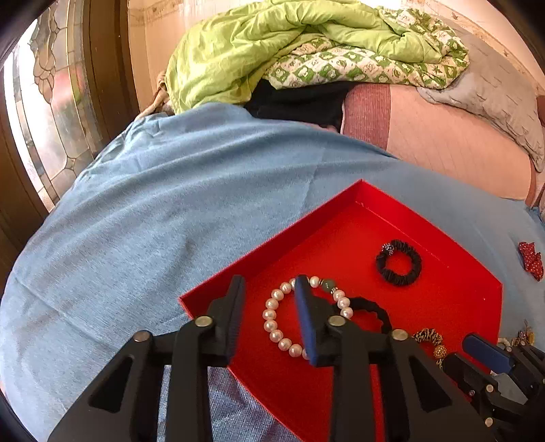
Operator: Find the distance between the bead @ (399, 262) and the camera. Roughly is fine.
Robot: About 19 cm
Operator: In terms of distance from the camera, does the point at (434, 197) exceed the plain black scrunchie @ (371, 308)? Write 1 for yes and 0 for no.
Robot: 1
Operator: How far is the leopard scrunchie @ (429, 340) away from the bead @ (399, 262)? Roughly is fine.
Robot: About 9 cm
Operator: between the leopard scrunchie @ (429, 340) and the point at (308, 192) which is further from camera
Robot: The point at (308, 192)
Operator: Estimate the distance between the camera and the point at (146, 335). Roughly is fine.
Robot: About 6 cm
Operator: Looking at this photo, what's the depth of the point at (315, 57)? Roughly is fine.
Robot: About 36 cm
Operator: If you stretched a string from the plain black scrunchie @ (371, 308) straight to the point at (146, 335), how long would it be? Roughly is fine.
Robot: About 15 cm
